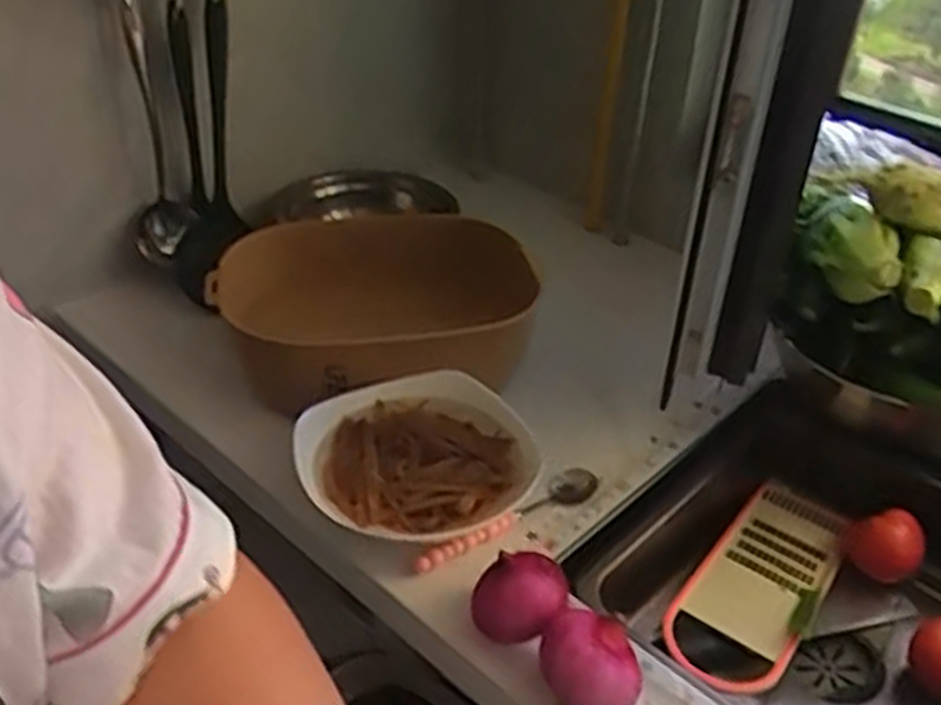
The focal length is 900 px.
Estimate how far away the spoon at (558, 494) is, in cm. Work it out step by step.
Opposite edges: (414, 561), (597, 477)
Actual size across the view ≈ 16.3 cm
Size in pixels = √((597 - 414)² + (561 - 477)²) = 201 px
Distance from the camera = focal length × actual size / size in pixels = 900 × 16.3 / 201 = 73.0 cm
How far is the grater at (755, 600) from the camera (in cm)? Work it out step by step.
Opposite edges: (803, 496), (703, 683)
Actual size across the view ≈ 19.4 cm
Size in pixels = √((803 - 703)² + (683 - 496)²) = 212 px
Distance from the camera = focal length × actual size / size in pixels = 900 × 19.4 / 212 = 82.4 cm
